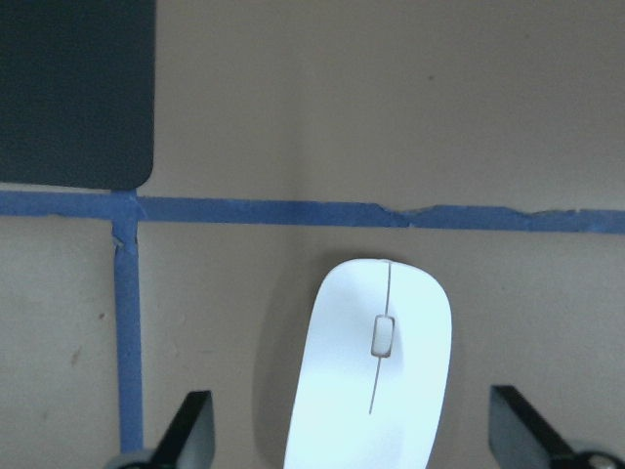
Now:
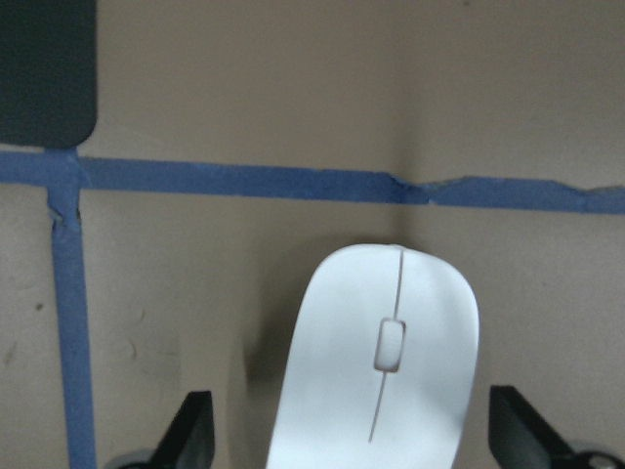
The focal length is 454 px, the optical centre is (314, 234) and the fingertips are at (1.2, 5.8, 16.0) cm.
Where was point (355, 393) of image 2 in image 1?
[357, 376]
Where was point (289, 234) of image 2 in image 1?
[301, 253]
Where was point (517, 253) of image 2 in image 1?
[480, 264]
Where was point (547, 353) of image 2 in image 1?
[508, 344]
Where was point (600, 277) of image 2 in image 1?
[547, 281]
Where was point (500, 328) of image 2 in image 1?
[469, 324]
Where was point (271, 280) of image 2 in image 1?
[288, 290]
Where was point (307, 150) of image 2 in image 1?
[314, 188]
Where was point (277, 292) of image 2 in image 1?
[293, 299]
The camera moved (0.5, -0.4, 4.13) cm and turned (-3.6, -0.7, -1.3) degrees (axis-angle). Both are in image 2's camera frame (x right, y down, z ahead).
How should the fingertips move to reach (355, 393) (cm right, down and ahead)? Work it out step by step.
Same point in image 1: (357, 376)
Lens distortion: small
With the camera's turn undone = (357, 376) rotated by (3.6, 0.7, 1.3) degrees = (359, 346)
Parallax in y = 346 - 393 = -47 px
Pixels from centre = 346 - 234 = 112 px
Depth = (focal length * move down - pixels from centre * move ahead) / parallax = (454 * (-0.4) - 112 * 4.13) / (-47) = (-181.6 - 462.56) / (-47) = -644.16 / (-47) = 13.7 cm
Right of the camera = (x - centre x) * depth / focal length = (355 - 314) * 13.7 / 454 = 1.2 cm
Down from the camera = (y - centre y) * depth / focal length = (393 - 234) * 13.7 / 454 = 4.8 cm
From the fingertips = (right, down, depth) - fingertips = (1.2, 4.8, 13.7) - (1.2, 5.8, 16.0) = (0.0, -1.0, -2.3) cm
Between the fingers? maybe
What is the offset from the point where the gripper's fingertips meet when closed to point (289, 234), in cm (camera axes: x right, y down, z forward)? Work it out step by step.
Same point in image 1: (301, 253)
Lens distortion: small
With the camera's turn undone = (301, 253) rotated by (3.6, 0.7, 1.3) degrees = (306, 224)
Parallax in x = 306 - 289 = 17 px
Pixels from centre = 306 - 314 = -8 px
Depth = (focal length * move right - pixels from centre * move ahead) / parallax = (454 * 0.5 - (-8) * 4.13) / 17 = (227 - (-33.04)) / 17 = 260.04 / 17 = 15.3 cm
Right of the camera = (x - centre x) * depth / focal length = (289 - 314) * 15.3 / 454 = -0.8 cm
Down from the camera = (y - centre y) * depth / focal length = (234 - 234) * 15.3 / 454 = 0.0 cm
From the fingertips = (right, down, depth) - fingertips = (-0.8, 0.0, 15.3) - (1.2, 5.8, 16.0) = (-2.0, -5.8, -0.7) cm
Between the fingers? no
